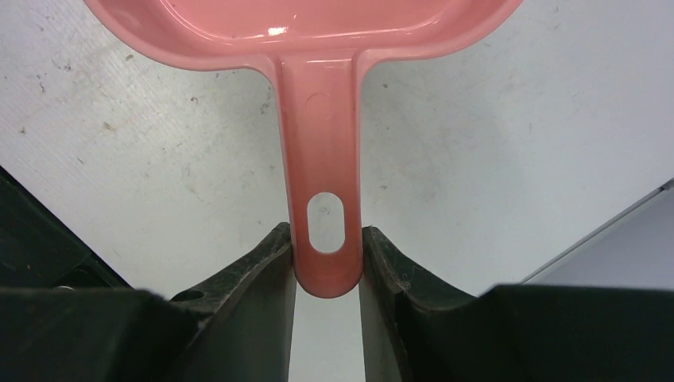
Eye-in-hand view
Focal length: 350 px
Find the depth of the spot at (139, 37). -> 106 millimetres
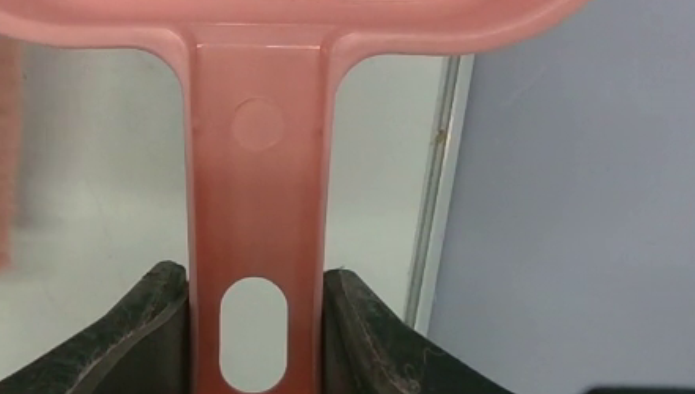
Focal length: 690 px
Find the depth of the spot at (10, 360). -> 313 millimetres
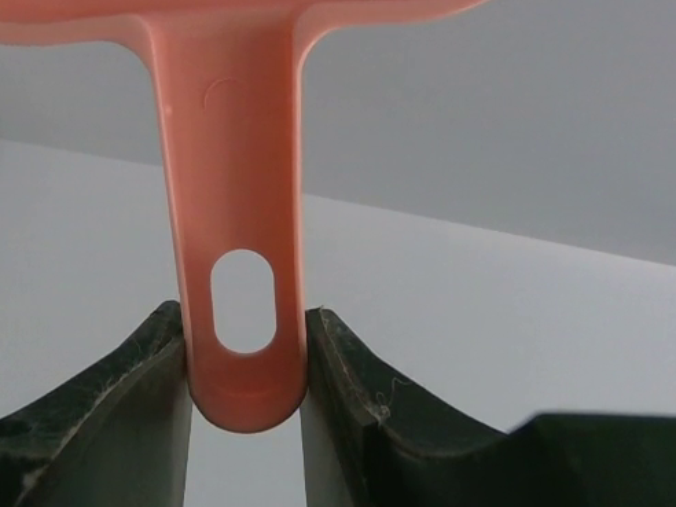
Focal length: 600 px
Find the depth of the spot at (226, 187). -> 117 millimetres
